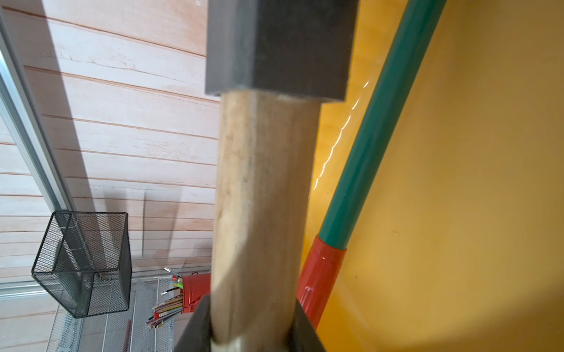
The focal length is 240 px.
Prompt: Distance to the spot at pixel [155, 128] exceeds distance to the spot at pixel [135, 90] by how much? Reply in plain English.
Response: Roughly 5.7 cm.

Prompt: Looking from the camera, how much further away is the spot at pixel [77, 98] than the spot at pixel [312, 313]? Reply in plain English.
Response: Depth difference is 12.6 cm.

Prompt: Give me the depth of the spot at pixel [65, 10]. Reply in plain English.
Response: Estimated at 23.8 cm.

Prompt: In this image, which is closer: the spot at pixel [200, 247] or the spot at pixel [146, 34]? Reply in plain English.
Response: That would be the spot at pixel [146, 34].

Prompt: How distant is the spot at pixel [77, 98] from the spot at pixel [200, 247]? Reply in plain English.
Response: Somewhere around 55.8 cm.

